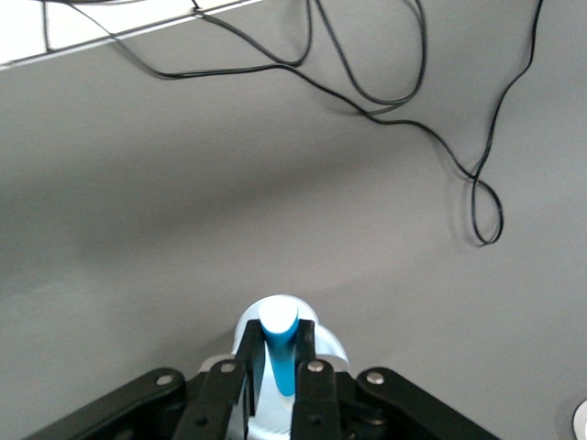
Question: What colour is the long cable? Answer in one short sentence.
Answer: The long cable is black.

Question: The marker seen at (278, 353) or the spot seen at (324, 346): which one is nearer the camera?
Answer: the marker

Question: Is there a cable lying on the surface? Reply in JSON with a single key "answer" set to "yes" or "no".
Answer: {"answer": "yes"}

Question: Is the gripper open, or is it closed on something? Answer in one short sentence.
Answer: The gripper is closed on a blue and white object.

